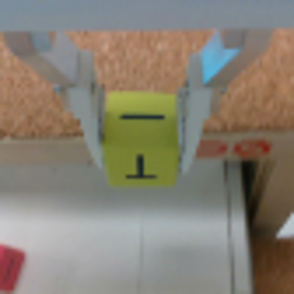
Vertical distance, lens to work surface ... 20.1 centimeters
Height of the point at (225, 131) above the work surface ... 0.0 centimeters
